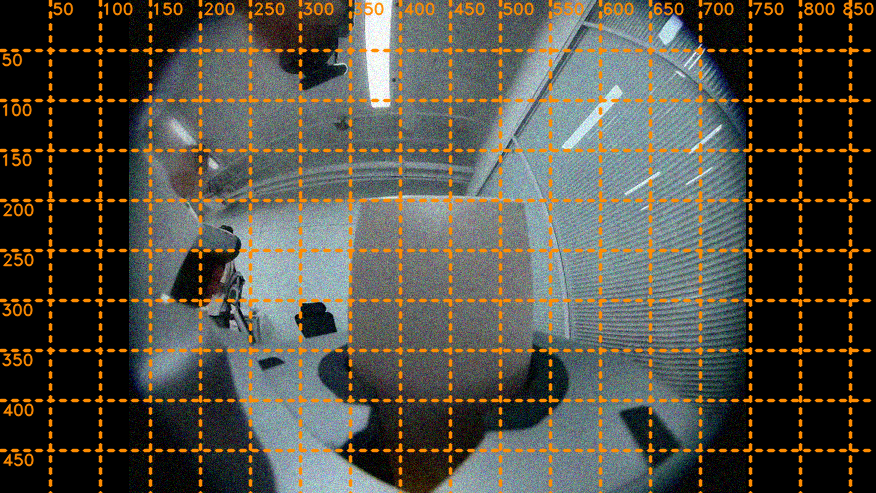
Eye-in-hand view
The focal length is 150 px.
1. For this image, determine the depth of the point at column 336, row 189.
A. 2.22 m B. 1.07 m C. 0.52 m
A
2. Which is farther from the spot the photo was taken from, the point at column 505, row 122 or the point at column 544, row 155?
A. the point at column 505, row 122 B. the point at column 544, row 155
A
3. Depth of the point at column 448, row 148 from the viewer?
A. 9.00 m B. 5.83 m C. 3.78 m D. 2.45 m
D
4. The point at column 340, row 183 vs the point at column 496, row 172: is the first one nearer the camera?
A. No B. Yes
A
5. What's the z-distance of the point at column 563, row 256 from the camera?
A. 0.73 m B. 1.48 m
A
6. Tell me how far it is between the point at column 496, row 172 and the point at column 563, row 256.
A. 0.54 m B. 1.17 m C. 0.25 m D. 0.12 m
B
